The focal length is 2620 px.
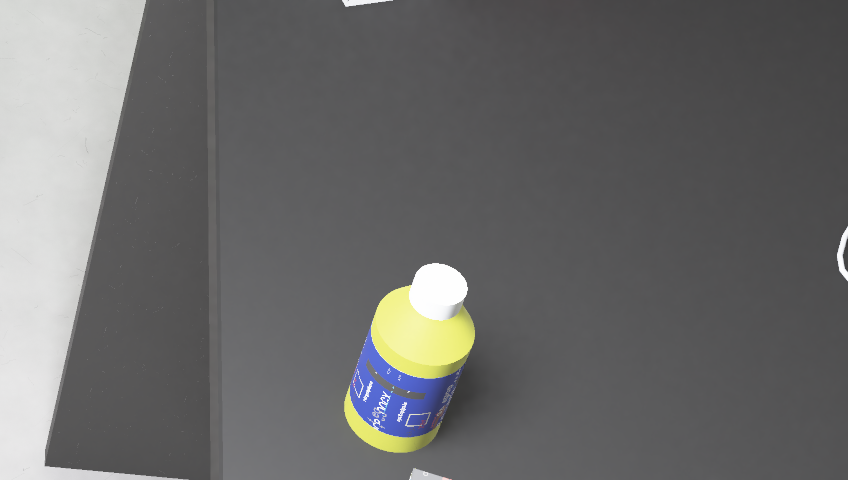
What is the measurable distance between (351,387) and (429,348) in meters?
0.079

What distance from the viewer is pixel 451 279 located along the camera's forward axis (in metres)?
1.449

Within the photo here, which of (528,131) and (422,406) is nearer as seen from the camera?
(422,406)

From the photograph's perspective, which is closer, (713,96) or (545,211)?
(545,211)

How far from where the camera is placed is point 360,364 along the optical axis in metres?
1.491

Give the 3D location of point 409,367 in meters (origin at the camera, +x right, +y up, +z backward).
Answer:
(-0.008, -0.071, -1.455)

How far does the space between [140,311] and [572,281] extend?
744 mm

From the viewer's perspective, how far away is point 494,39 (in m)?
1.764

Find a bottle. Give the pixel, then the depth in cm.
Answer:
[411, 362], 145.1 cm

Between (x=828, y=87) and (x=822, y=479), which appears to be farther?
(x=828, y=87)

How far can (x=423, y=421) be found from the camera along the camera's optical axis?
149.3 centimetres

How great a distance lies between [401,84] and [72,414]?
2.608ft

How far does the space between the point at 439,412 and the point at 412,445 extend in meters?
0.028

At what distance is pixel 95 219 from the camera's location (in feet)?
8.766

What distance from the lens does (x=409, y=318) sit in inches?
57.03

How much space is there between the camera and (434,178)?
166.4 centimetres

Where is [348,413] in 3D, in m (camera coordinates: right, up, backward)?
(-0.044, -0.100, -1.515)

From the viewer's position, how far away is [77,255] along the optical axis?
103.73 inches
